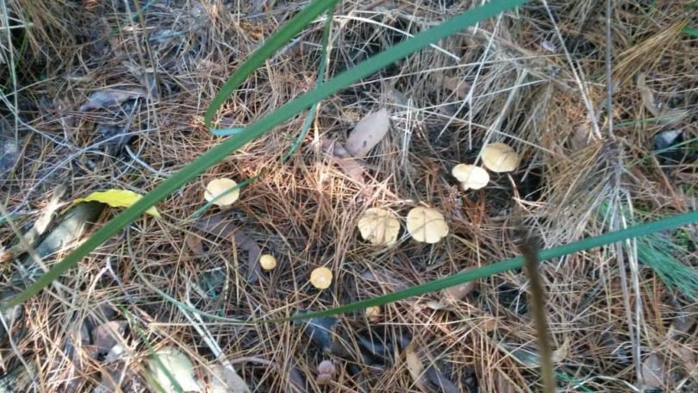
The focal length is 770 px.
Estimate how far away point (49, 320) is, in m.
0.743
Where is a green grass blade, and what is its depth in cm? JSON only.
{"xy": [317, 84], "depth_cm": 84.9}
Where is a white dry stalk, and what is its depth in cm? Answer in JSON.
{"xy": [626, 284], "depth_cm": 73.6}
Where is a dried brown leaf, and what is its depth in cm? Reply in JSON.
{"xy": [240, 238], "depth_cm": 79.1}
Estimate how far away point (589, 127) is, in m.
0.820
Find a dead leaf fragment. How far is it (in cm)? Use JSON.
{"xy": [117, 199], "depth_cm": 78.3}
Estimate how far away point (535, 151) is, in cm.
82.7
